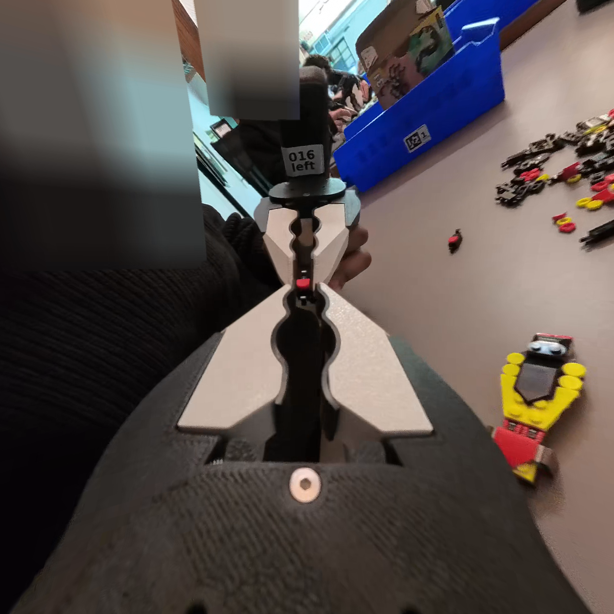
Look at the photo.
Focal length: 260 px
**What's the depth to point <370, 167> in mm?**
517 mm.

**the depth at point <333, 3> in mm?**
4085 mm.

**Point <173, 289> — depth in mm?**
218 mm.

